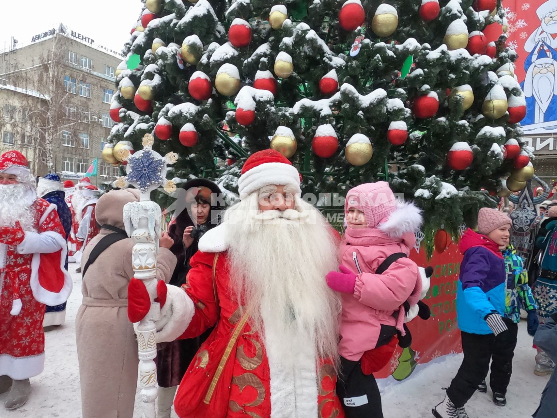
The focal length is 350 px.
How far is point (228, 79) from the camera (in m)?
2.922
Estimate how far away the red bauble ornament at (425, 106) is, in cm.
291.0
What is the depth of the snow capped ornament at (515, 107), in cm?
334.2
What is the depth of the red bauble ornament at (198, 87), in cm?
305.7
